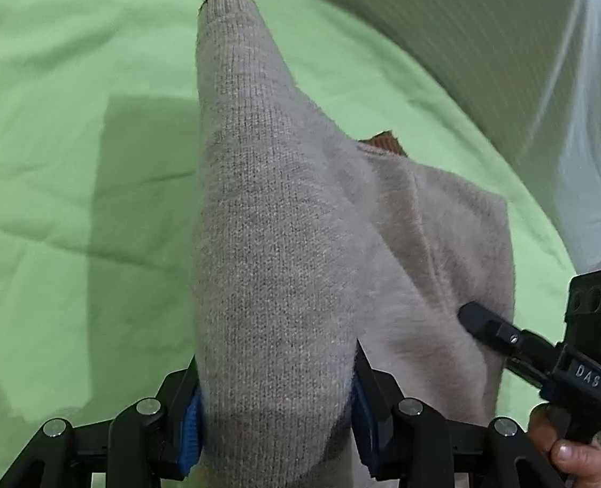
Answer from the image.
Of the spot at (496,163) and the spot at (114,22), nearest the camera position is the spot at (114,22).
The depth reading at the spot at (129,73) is 17.7cm.
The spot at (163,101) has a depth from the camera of 18.8cm.
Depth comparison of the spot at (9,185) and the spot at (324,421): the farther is the spot at (9,185).
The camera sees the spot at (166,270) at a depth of 16.6cm.
